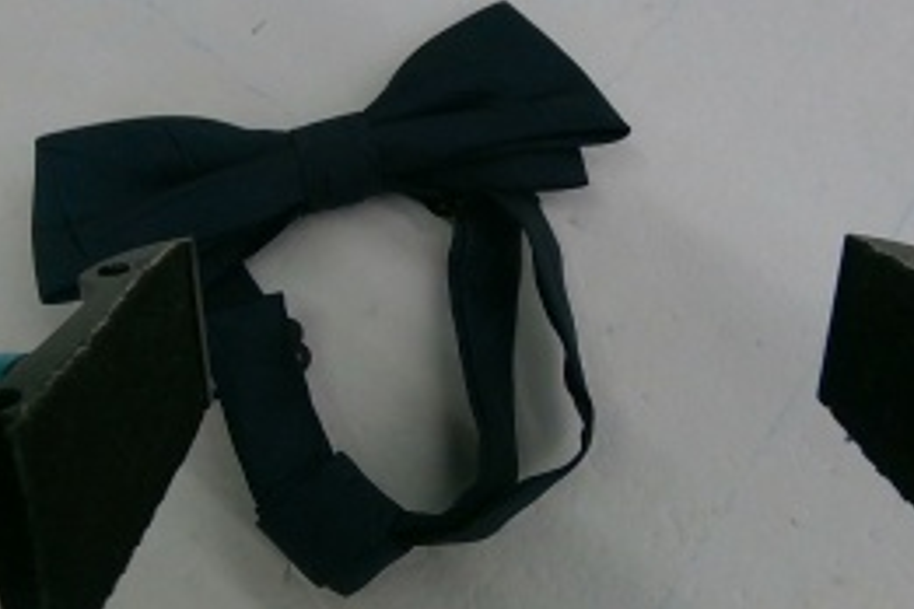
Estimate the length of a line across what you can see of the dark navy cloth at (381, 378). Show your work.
True size: about 8.3 cm
Opposite edges: (308, 125), (429, 541)
Size in the image = sqrt((429 - 308)^2 + (541 - 125)^2) = 433 px
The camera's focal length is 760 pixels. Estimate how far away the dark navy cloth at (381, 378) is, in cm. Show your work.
Depth = focal length * true size / size in the image = 760 * 8.3 / 433 = 14.6 cm
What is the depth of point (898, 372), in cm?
8.7
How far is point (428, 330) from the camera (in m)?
0.16
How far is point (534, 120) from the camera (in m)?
0.16
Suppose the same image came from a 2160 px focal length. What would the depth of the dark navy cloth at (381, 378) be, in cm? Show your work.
Depth = focal length * true size / size in the image = 2160 * 8.3 / 433 = 41.4 cm
